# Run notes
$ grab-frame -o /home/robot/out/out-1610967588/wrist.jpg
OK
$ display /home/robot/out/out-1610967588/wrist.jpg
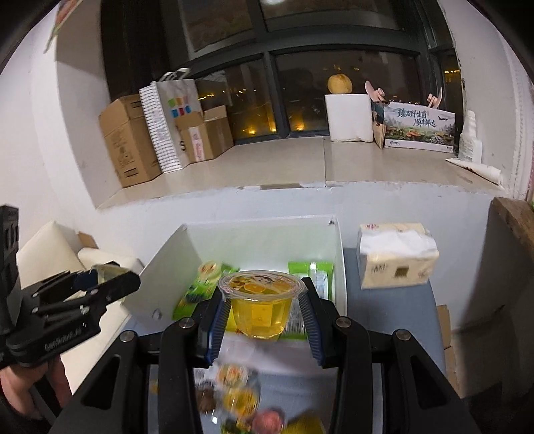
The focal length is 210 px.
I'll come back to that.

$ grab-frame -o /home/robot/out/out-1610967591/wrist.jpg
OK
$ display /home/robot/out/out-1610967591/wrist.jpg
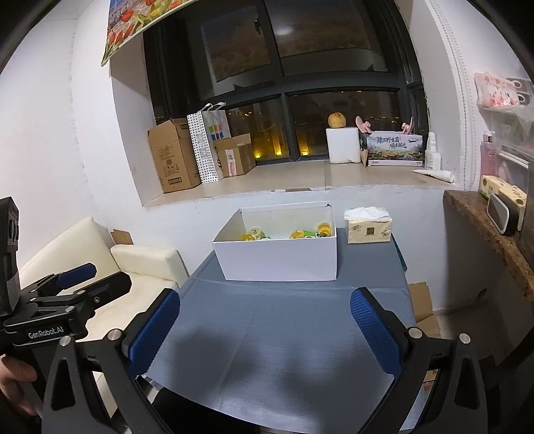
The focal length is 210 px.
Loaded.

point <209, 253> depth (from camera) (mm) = 958
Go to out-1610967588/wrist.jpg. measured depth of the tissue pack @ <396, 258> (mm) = 257
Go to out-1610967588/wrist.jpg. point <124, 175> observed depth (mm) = 761
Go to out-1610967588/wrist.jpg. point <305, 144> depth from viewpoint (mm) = 688
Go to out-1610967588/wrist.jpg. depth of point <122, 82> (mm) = 712
